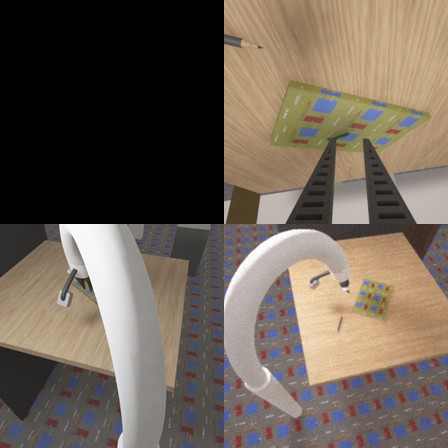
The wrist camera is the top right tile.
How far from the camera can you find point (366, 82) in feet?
0.688

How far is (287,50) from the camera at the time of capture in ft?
0.552

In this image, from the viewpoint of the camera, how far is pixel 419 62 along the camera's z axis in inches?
7.48

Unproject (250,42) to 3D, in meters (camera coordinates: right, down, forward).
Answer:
(-0.072, -0.059, 0.159)

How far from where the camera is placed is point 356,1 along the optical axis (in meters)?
0.136

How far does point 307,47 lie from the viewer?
167mm

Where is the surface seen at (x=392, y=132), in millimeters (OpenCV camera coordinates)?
(98, 35, 304)

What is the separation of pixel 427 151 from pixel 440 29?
34.8 cm

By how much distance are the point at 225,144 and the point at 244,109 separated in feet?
0.365

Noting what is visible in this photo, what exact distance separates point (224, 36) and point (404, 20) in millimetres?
147

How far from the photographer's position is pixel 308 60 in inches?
7.04

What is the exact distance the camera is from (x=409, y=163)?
1.639 ft

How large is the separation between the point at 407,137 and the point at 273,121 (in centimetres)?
25.0

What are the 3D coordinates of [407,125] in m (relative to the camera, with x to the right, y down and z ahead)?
(0.116, 0.021, 0.285)

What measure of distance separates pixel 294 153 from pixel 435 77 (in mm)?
282

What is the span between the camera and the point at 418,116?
0.872 feet

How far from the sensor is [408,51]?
0.177 m
